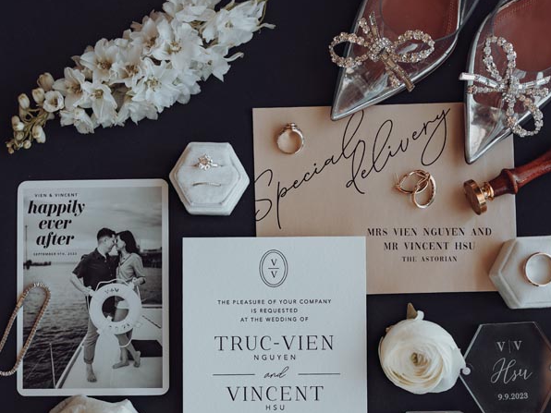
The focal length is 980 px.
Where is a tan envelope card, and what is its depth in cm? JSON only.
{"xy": [372, 197], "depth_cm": 68.5}
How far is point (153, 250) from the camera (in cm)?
69.0
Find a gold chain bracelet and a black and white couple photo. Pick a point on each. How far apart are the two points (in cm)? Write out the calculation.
Gold chain bracelet: pixel (32, 330), depth ~ 69.1 cm
Black and white couple photo: pixel (94, 285), depth ~ 69.2 cm
Difference across the image ~ 5.3 cm
Depth difference = 69.2 - 69.1 = 0.1 cm
Total distance = sqrt(difference across the image**2 + depth difference**2) = sqrt(5.3**2 + 0.1**2) = 5.3 cm
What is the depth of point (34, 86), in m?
0.695
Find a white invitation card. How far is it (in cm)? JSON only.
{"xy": [274, 366], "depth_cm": 68.4}
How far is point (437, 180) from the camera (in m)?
0.685
